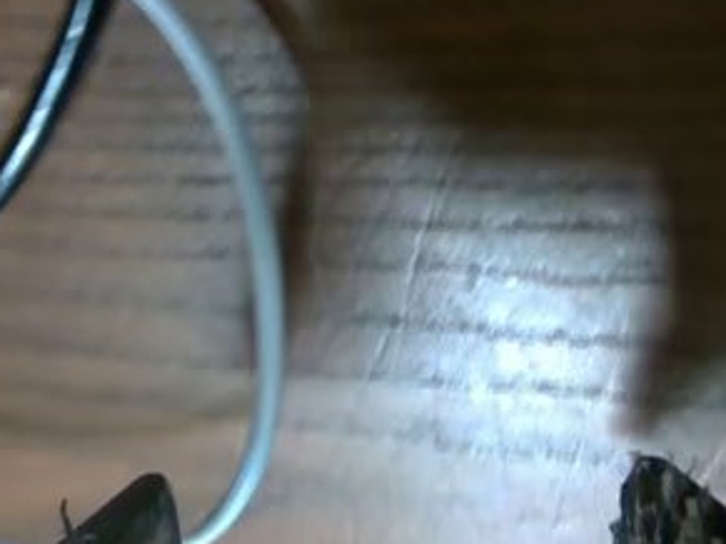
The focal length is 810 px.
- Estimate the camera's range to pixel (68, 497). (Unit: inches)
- Depth: 5.2 in.
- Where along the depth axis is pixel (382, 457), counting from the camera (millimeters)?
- 112 mm, roughly.
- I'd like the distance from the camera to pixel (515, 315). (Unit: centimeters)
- Roughly 9.6 cm from the viewpoint.
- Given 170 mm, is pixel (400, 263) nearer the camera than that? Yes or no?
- yes
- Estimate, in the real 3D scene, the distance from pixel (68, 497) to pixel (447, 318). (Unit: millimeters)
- The distance is about 74 mm.
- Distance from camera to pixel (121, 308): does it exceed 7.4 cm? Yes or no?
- yes
